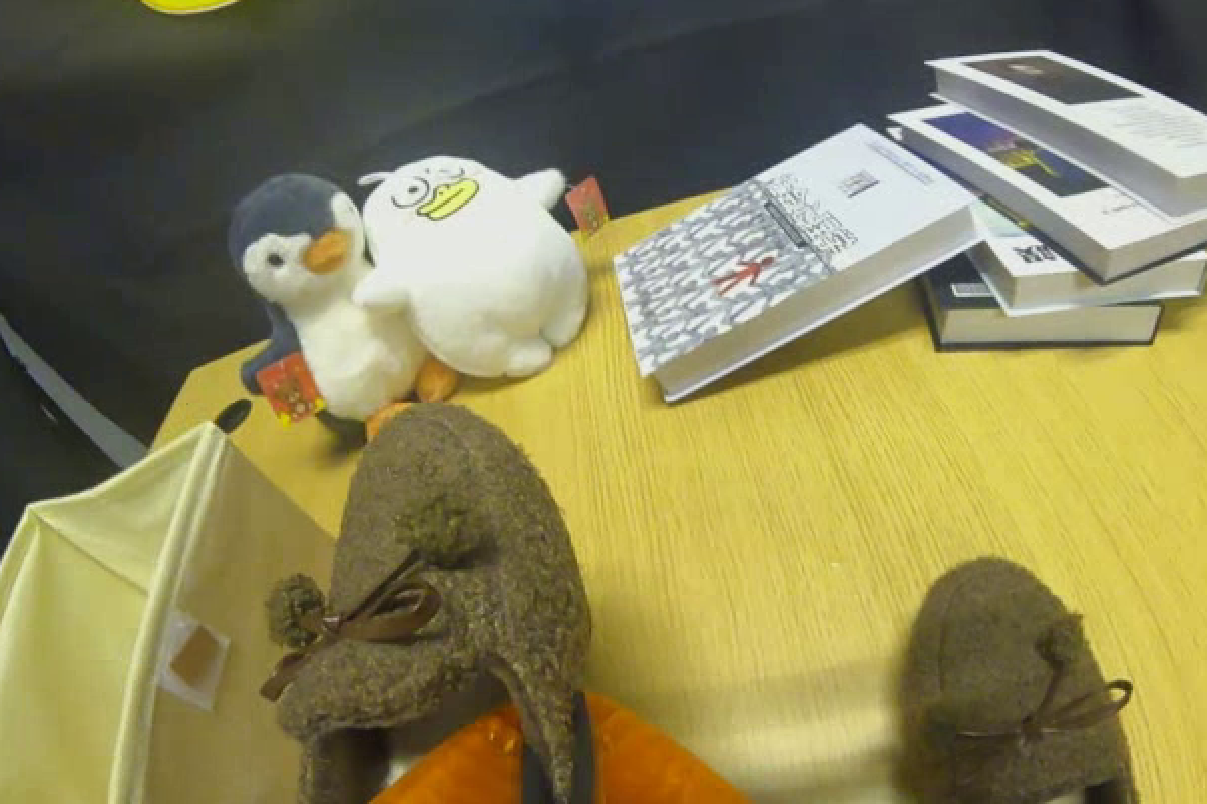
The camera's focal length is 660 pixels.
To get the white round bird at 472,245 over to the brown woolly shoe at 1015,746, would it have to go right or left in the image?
Right
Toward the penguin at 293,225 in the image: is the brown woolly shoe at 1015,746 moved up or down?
Up
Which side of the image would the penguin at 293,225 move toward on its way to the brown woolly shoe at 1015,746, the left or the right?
Right
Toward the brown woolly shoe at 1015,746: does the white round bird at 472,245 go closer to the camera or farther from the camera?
Closer
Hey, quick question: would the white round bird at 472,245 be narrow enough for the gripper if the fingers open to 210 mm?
Yes
